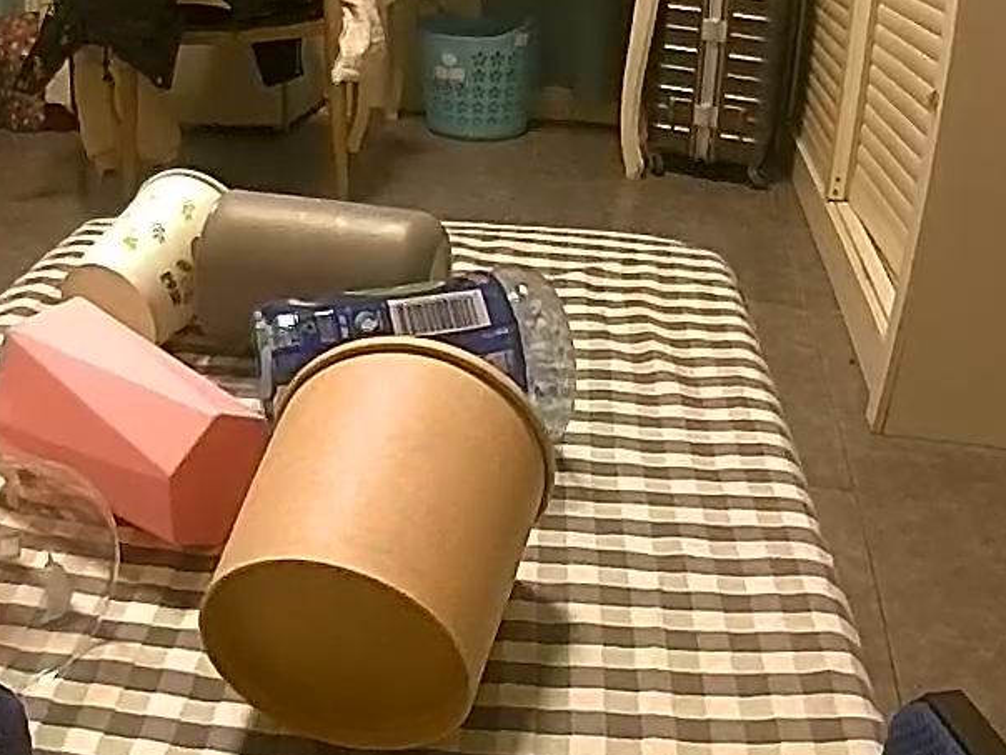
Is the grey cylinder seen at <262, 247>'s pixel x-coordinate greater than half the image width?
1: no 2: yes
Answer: 1
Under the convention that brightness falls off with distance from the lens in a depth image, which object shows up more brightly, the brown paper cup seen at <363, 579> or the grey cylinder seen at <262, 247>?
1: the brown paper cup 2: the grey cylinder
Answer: 1
